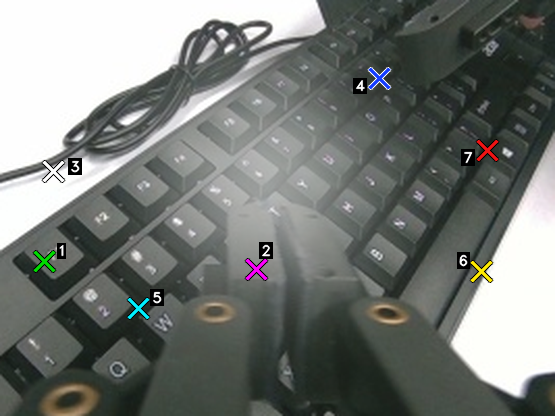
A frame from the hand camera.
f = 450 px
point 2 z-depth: 7.4 cm.
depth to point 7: 22.7 cm.
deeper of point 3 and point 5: Point 3.
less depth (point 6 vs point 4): Point 6.
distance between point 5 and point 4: 16.6 cm.
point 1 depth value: 13.0 cm.
